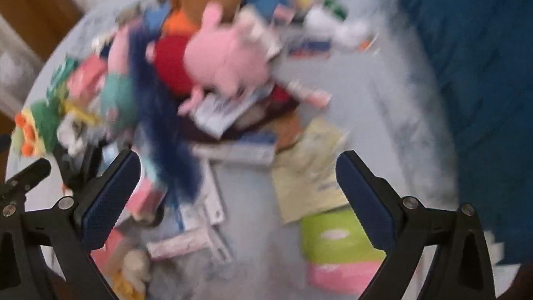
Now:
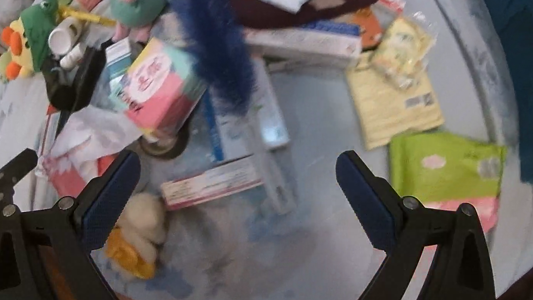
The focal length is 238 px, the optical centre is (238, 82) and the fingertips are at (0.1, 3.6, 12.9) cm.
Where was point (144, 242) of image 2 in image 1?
[137, 280]
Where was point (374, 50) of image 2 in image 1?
[292, 149]
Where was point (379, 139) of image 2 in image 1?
[292, 217]
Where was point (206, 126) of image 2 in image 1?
[173, 207]
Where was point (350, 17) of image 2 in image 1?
[274, 123]
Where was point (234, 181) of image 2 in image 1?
[192, 243]
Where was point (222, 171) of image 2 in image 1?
[184, 237]
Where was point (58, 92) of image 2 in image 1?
[71, 180]
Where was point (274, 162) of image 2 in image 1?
[216, 233]
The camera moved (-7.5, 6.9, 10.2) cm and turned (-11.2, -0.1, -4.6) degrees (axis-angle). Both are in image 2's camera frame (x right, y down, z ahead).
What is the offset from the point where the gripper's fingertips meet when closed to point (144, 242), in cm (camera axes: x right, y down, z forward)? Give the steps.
Match in image 1: (137, 280)
Lens distortion: too large to triangulate
Estimated depth ≈ 17.3 cm
Right of the camera ≈ -8.7 cm
Down from the camera ≈ 14.9 cm
Offset = (right, down, depth) - fingertips = (-8.7, 14.9, 17.3) - (0.1, 3.6, 12.9) = (-8.8, 11.3, 4.4) cm
Between the fingers? no
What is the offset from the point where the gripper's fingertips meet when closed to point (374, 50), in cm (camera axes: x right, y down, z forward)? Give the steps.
Match in image 1: (292, 149)
Lens distortion: too large to triangulate
Estimated depth ≈ 22.5 cm
Right of the camera ≈ 14.7 cm
Down from the camera ≈ -3.5 cm
Offset = (right, down, depth) - fingertips = (14.7, -3.5, 22.5) - (0.1, 3.6, 12.9) = (14.6, -7.1, 9.6) cm
Between the fingers? no
